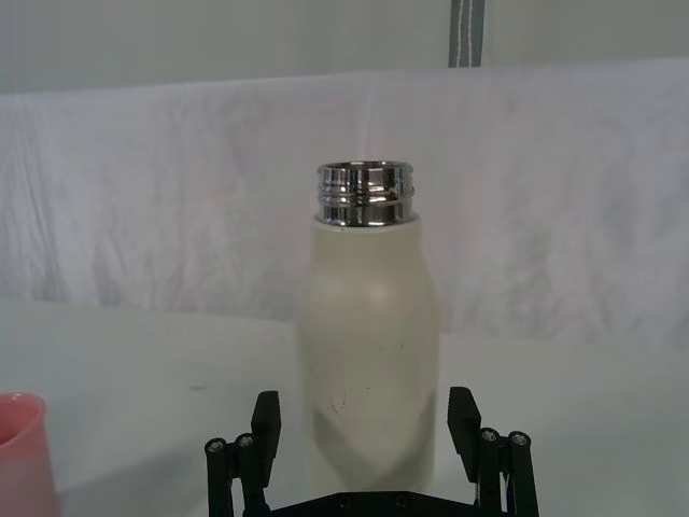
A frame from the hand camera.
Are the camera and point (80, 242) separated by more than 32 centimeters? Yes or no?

yes

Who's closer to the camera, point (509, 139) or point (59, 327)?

Point (509, 139) is nearer.

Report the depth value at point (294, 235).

Maybe 59.2 centimeters.

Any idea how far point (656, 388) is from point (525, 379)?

I'd say 12.7 centimeters.

